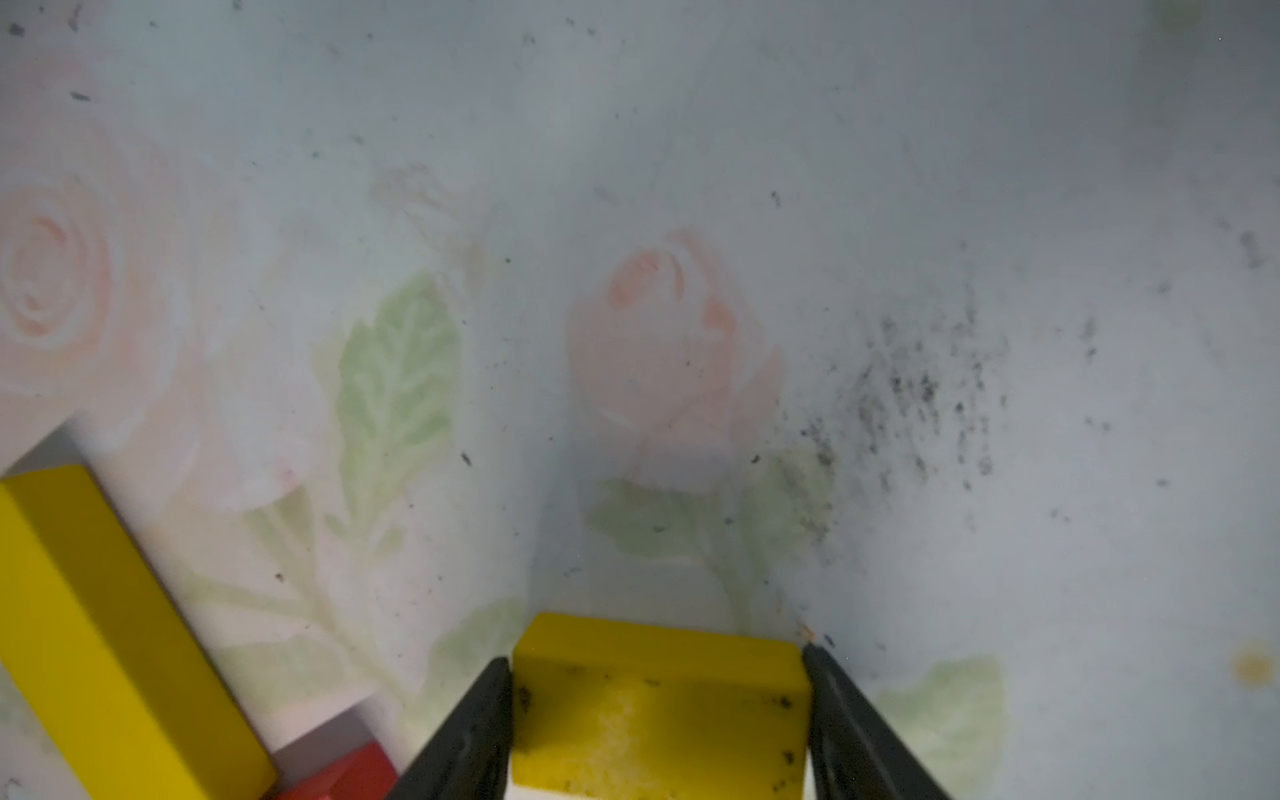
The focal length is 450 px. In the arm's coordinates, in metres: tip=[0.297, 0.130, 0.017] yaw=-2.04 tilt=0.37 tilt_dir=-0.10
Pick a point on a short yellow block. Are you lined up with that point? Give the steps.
Short yellow block: at (659, 693)
Where the gripper would land: (644, 666)
Offset right in the image ~ 0.004 m
Offset up in the image ~ 0.003 m
Image right, in the arm's axes = (cos(yaw), sin(yaw)) = (cos(-2.04), sin(-2.04)) = (-0.452, -0.892)
Image up, in the arm's axes = (-sin(yaw), cos(yaw)) = (0.892, -0.452)
Move = offset right * image right + offset up * image up = 0.004 * (-0.452, -0.892) + 0.003 * (0.892, -0.452) = (0.001, -0.005) m
New position = tip + move = (0.297, 0.130) + (0.001, -0.005) = (0.298, 0.125) m
Distance to move = sqrt(0.001**2 + (-0.005)**2) = 0.005 m
Lined up (within 0.02 m)? 0.005 < 0.02, so yes
